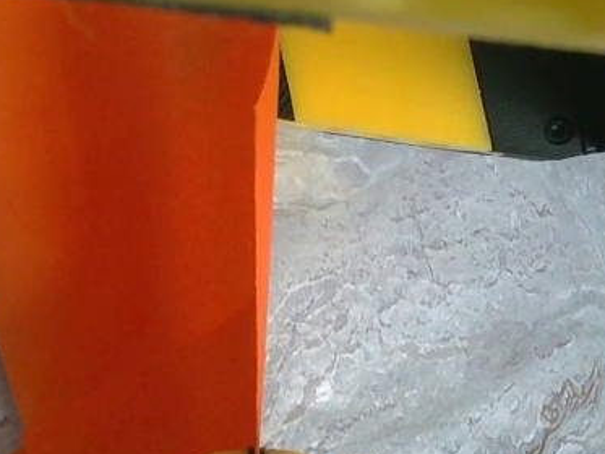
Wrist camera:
- What's the straight distance from the surface at (111, 62) over to the surface at (568, 338)? In cm, please. Answer in a sentence.
- The surface at (111, 62) and the surface at (568, 338) sit about 19.4 centimeters from each other.
- Which is closest to the camera between the surface at (568, 338) and the surface at (111, 62)? Answer in a sentence.
- Of the surface at (568, 338) and the surface at (111, 62), the lower depth value goes to the surface at (111, 62).
- does the camera sit more than 5 centimeters from the surface at (208, 106)
Answer yes or no.
- Yes
